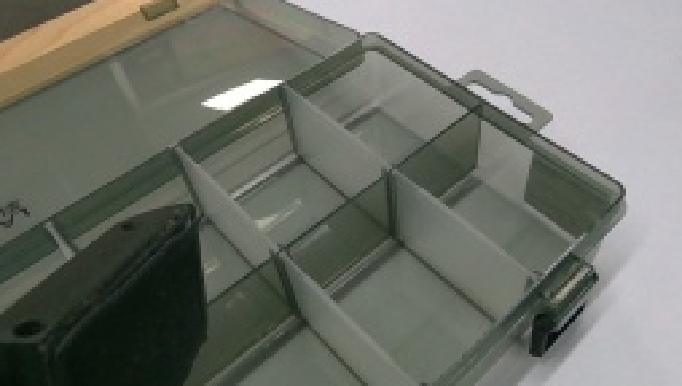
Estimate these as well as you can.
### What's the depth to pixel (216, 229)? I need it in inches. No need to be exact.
about 9 in

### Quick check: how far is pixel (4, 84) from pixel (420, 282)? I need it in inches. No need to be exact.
about 9 in

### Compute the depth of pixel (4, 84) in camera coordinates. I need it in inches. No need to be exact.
about 12 in

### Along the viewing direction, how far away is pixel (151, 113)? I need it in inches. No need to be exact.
about 11 in

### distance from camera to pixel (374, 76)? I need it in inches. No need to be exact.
about 10 in

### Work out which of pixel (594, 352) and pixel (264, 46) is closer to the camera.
pixel (594, 352)

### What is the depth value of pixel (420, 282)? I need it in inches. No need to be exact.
about 8 in

